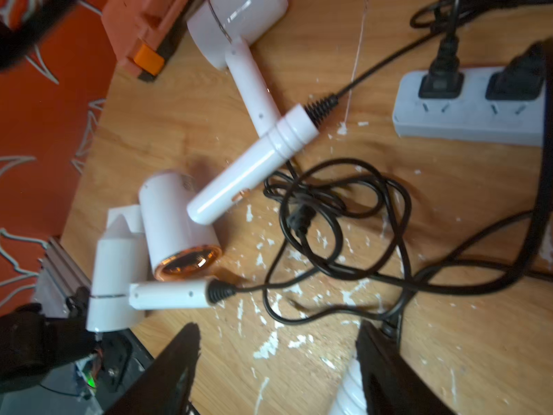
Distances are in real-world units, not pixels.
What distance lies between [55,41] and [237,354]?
660 mm

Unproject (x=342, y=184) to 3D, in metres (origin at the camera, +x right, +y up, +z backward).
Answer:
(0.066, 0.021, -0.232)

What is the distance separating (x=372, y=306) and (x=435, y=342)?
50mm

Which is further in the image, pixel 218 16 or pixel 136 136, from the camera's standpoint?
pixel 136 136

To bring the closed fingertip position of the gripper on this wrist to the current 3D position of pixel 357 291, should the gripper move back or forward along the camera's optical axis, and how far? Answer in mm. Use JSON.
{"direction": "forward", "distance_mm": 121}

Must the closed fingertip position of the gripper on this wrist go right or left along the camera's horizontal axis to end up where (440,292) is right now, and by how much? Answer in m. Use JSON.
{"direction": "right", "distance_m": 0.110}

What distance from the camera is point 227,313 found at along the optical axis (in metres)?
0.285

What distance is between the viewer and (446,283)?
0.186 meters

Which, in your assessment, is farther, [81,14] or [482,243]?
[81,14]

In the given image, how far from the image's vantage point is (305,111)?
0.216 meters

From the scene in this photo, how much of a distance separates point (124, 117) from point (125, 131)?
1.40 inches

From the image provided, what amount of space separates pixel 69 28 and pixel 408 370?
0.742 m

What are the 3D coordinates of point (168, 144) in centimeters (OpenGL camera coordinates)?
(-18.0, 9.9, -38.8)

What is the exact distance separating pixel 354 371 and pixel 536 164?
20.0cm

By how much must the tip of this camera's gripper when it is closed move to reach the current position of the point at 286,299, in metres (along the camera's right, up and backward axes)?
(0.009, -0.043, -0.154)

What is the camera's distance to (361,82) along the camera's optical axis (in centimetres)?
24.3

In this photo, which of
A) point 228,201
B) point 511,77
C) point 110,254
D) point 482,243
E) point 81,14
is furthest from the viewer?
point 81,14

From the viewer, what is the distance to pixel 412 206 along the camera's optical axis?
20.5cm

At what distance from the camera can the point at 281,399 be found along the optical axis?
9.37 inches

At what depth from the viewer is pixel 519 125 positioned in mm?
156

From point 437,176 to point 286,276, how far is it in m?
0.169

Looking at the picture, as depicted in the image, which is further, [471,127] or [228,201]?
[228,201]

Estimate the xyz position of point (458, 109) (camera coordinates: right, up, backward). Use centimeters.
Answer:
(13.8, 6.9, -17.4)

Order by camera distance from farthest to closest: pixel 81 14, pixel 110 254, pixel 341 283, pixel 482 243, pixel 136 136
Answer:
pixel 81 14 → pixel 136 136 → pixel 110 254 → pixel 341 283 → pixel 482 243

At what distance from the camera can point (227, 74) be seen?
0.345 meters

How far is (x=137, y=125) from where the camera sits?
444 millimetres

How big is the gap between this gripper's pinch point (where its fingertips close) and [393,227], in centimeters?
15.1
